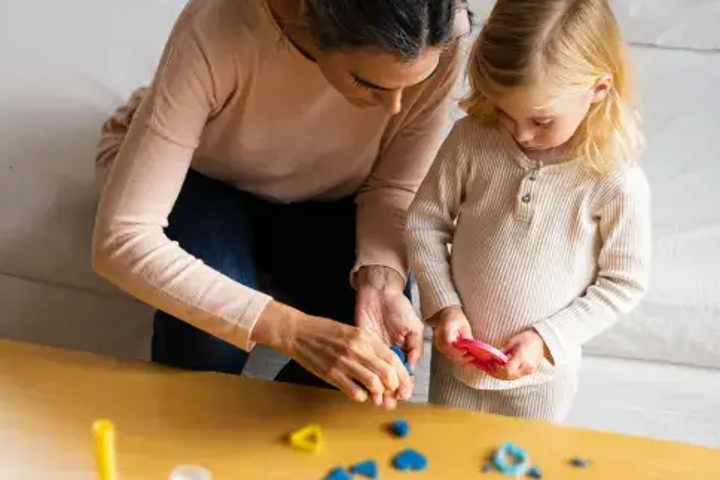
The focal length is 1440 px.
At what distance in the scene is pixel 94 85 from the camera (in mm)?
1892

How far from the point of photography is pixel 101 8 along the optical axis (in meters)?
2.04

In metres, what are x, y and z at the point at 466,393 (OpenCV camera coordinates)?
(0.11, 0.16, 1.49)

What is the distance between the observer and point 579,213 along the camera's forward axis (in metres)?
1.38

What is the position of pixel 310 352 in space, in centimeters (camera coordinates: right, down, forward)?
(-5, 11, 137)

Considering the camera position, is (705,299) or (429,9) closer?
(429,9)

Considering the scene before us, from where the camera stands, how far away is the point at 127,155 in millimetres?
1452

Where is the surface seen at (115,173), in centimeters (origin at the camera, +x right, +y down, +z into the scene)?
(-25, -7, 146)

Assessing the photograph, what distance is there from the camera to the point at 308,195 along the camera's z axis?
163cm

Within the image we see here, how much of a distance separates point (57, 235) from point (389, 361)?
0.55 metres

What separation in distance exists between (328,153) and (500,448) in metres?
0.41

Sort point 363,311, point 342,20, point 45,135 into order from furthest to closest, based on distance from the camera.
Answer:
1. point 45,135
2. point 363,311
3. point 342,20

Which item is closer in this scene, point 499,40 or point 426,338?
point 499,40

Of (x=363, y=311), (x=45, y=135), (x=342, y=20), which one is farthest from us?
(x=45, y=135)

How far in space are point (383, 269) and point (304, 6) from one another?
0.32m

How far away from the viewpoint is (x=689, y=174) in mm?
1792

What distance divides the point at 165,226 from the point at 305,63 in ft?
0.79

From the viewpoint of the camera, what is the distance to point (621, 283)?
1.39 meters

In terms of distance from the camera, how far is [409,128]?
157cm

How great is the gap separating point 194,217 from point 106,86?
39cm

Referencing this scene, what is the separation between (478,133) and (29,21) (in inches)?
33.4

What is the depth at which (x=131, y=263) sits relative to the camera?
143 centimetres

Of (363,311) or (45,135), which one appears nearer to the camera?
(363,311)
